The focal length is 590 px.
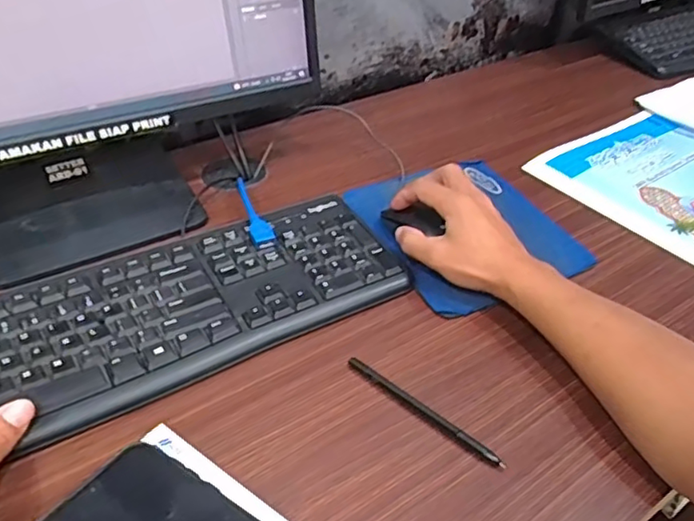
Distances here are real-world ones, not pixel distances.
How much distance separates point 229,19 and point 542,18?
0.600 m

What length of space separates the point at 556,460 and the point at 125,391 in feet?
0.991

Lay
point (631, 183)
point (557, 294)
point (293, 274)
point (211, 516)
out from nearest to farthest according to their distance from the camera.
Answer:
point (211, 516)
point (557, 294)
point (293, 274)
point (631, 183)

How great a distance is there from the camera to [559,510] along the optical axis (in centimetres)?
35.3

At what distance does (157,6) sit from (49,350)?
296 millimetres

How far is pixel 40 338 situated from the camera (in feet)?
1.504

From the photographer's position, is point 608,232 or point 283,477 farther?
point 608,232

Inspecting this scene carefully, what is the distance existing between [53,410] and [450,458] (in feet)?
0.865

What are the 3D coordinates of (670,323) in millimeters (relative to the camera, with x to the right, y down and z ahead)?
(289, 56, 495)

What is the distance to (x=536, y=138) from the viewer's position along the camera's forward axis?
79.5 centimetres

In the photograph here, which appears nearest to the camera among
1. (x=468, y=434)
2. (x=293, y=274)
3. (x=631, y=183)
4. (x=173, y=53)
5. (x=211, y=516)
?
(x=211, y=516)

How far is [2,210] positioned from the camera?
0.601 metres

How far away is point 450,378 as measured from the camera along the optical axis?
0.436m

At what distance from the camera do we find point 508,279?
45.8 centimetres

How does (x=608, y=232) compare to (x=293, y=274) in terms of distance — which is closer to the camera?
(x=293, y=274)

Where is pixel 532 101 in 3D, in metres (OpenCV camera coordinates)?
(0.257, -0.217, 0.814)

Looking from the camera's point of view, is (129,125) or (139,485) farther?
(129,125)

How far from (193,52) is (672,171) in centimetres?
52.6

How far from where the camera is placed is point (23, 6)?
503 millimetres

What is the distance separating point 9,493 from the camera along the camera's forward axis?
383 millimetres

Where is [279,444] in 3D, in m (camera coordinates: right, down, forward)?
(-0.045, 0.125, 0.400)

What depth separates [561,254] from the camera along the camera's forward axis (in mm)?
552

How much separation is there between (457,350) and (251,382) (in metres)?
0.160
